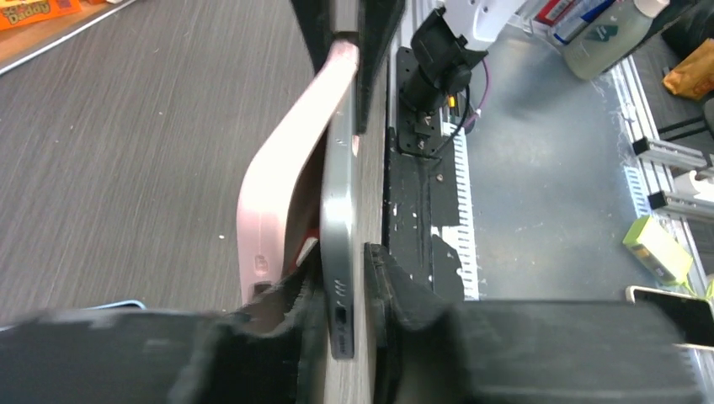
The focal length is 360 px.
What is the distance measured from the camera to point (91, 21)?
0.452 metres

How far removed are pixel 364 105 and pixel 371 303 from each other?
125 millimetres

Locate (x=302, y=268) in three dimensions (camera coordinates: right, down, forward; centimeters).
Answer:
(-1.6, 2.0, 10.7)

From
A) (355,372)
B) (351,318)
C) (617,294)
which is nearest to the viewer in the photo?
(351,318)

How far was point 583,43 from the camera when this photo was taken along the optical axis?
69.1 centimetres

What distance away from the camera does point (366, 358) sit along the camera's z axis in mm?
407

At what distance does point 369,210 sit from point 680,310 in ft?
1.691

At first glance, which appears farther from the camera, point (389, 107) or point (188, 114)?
point (389, 107)

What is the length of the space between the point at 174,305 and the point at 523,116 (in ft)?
1.983

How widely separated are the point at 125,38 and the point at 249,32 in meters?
0.159

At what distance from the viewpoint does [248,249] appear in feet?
0.301

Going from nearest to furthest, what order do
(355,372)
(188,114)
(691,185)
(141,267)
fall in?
(141,267)
(355,372)
(188,114)
(691,185)

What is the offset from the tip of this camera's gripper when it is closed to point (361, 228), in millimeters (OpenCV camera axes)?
(9, 15, 315)

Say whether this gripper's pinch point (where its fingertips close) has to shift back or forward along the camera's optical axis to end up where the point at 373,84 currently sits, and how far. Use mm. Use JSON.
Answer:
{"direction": "forward", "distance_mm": 34}

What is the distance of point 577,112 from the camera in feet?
2.252

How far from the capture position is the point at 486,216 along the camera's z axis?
52.9 centimetres

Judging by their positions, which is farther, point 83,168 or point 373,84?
point 83,168

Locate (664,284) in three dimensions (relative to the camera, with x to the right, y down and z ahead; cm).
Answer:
(49.4, 13.2, 57.7)

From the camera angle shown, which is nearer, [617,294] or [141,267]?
[141,267]

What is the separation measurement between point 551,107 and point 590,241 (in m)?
0.257

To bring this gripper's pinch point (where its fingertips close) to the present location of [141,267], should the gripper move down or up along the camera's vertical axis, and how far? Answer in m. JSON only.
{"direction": "down", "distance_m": 0.048}

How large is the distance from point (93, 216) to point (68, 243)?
33 millimetres

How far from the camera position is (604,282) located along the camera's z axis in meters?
0.549

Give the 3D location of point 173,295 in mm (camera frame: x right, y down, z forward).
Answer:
(-189, 96, 372)

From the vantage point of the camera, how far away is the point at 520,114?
0.636 metres

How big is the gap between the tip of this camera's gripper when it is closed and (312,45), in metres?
0.094

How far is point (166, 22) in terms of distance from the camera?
491 mm
